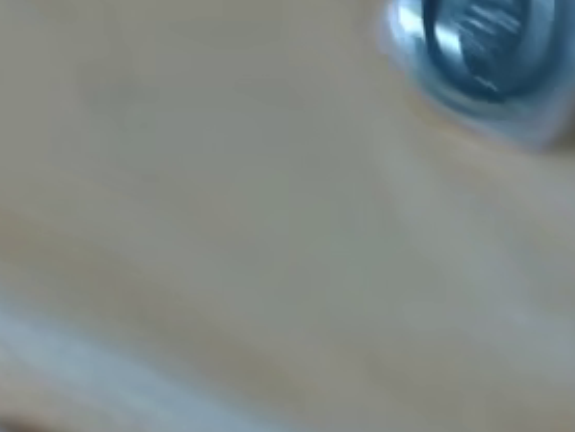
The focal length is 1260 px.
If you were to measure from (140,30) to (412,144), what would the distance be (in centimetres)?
6.9

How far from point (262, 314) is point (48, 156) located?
6.3 cm

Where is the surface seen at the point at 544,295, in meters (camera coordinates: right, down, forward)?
(0.059, 0.018, 0.291)

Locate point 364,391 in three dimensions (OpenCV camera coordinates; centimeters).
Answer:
(1.8, 4.1, 29.6)

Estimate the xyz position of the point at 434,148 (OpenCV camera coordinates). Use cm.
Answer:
(3.4, -1.6, 29.2)

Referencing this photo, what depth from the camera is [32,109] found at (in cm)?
30.0

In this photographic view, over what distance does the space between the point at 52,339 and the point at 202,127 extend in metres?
0.062

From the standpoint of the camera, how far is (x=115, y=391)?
0.987 ft

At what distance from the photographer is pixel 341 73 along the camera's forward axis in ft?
0.963

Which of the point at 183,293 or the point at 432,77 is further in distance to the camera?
the point at 183,293

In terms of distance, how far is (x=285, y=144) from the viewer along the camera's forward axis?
295 millimetres

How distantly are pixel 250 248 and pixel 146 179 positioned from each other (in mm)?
29

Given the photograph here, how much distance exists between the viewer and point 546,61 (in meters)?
0.210

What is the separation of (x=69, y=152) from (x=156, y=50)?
0.032 metres

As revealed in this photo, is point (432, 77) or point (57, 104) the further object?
point (57, 104)

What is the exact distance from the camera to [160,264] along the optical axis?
0.299 metres

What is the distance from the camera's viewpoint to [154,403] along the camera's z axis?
11.82 inches

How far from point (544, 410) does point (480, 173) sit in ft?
0.187

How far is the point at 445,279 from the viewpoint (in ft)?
0.961

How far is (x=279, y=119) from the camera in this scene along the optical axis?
0.295 metres
